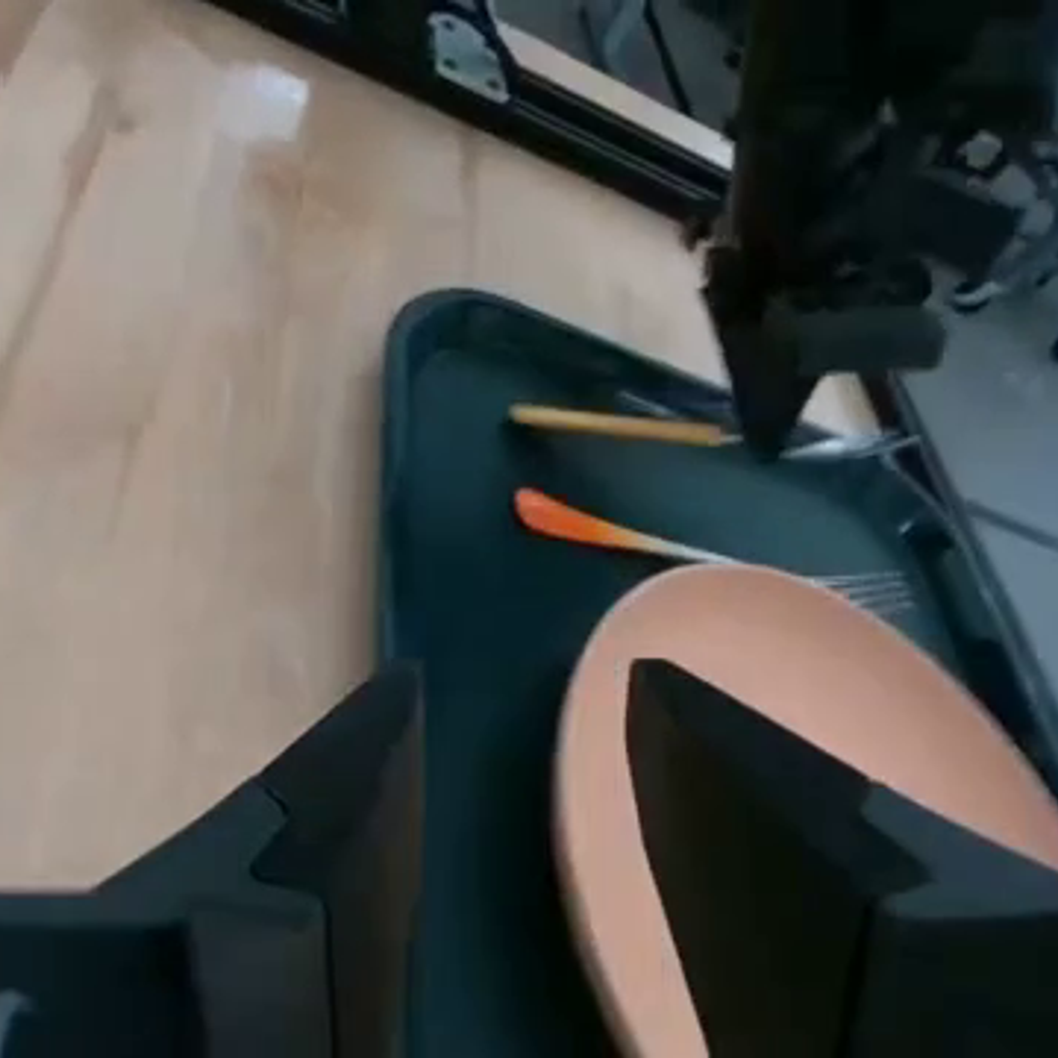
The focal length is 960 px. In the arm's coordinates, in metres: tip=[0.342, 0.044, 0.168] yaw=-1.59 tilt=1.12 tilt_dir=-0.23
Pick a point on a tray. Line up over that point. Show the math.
Tray: pixel (501, 592)
Where the gripper would land: (196, 1039)
Gap right in the image ≈ 0.091 m
Gap up in the image ≈ 0.164 m
Image right, in the arm's axes = (cos(yaw), sin(yaw)) = (cos(-1.59), sin(-1.59)) = (-0.019, -1.000)
Image up, in the arm's axes = (-sin(yaw), cos(yaw)) = (1.000, -0.019)
Move = gap right · image right + gap up · image up = 0.091 · (-0.019, -1.000) + 0.164 · (1.000, -0.019) = (0.162, -0.094) m
New position = tip + move = (0.342, 0.044) + (0.162, -0.094) = (0.504, -0.050) m
Distance to move = √(0.162² + (-0.094)²) = 0.187 m
Lined up before moving (within 0.02 m)? 0.187 ≥ 0.02, so no
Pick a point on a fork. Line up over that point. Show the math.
Fork: pixel (553, 518)
Where the gripper would land: (196, 1039)
Gap right in the image ≈ 0.117 m
Gap up in the image ≈ 0.208 m
Image right, in the arm's axes = (cos(yaw), sin(yaw)) = (cos(-1.59), sin(-1.59)) = (-0.019, -1.000)
Image up, in the arm's axes = (-sin(yaw), cos(yaw)) = (1.000, -0.019)
Move = gap right · image right + gap up · image up = 0.117 · (-0.019, -1.000) + 0.208 · (1.000, -0.019) = (0.206, -0.121) m
New position = tip + move = (0.342, 0.044) + (0.206, -0.121) = (0.548, -0.077) m
Distance to move = √(0.206² + (-0.121)²) = 0.239 m
Lined up before moving (within 0.02 m)? 0.239 ≥ 0.02, so no
